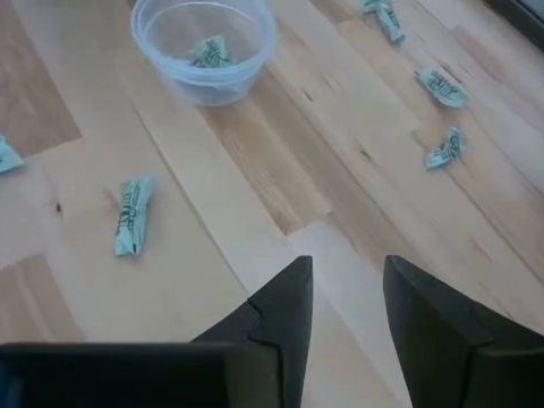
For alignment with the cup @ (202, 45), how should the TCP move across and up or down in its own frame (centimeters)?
Go 10.4cm to the left and 7.3cm up.
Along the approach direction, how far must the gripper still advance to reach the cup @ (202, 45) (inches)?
It's 9.3in.
